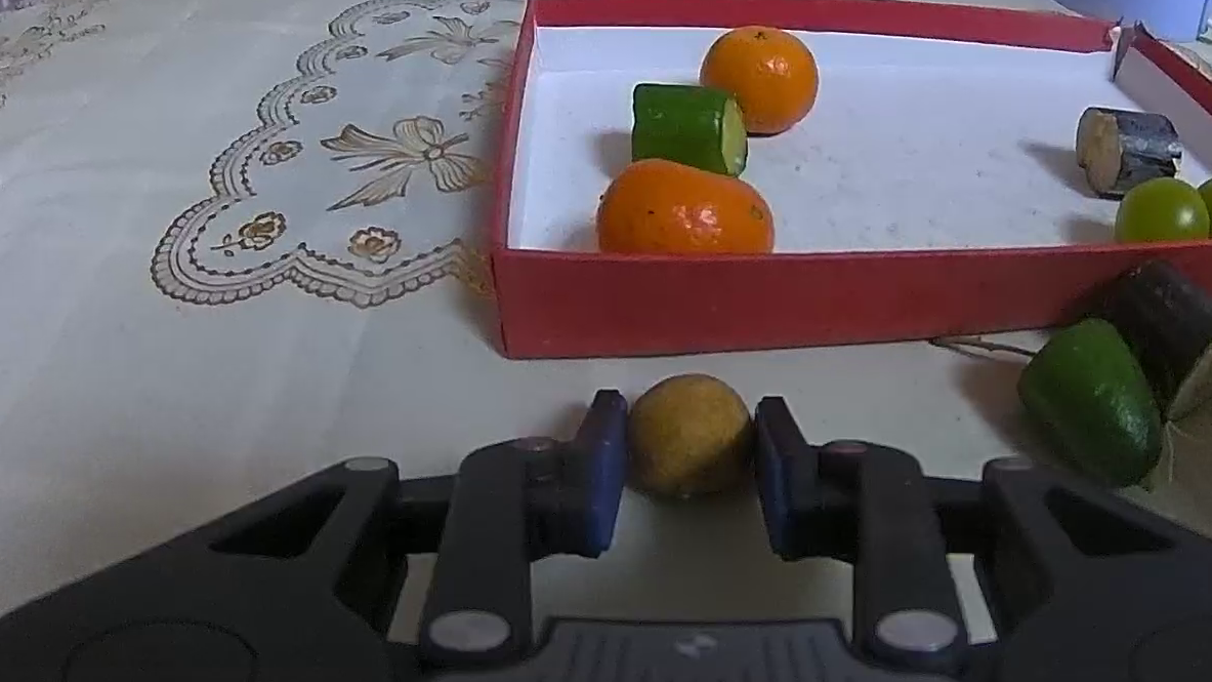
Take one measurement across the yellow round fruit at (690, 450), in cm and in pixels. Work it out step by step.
Real span ≈ 2.4 cm
Endpoints: (690, 374), (690, 496)
Span in pixels = 496 − 374 = 122 px
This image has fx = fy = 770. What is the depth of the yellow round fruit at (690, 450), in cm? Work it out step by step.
Depth = focal length × real span ÷ span in pixels = 770 × 2.4 ÷ 122 = 15.1 cm
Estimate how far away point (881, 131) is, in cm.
30.1
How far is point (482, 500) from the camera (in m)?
0.09
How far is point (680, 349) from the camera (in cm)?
19.0
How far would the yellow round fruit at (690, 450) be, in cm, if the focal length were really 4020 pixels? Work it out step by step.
Depth = focal length × real span ÷ span in pixels = 4020 × 2.4 ÷ 122 = 79.1 cm
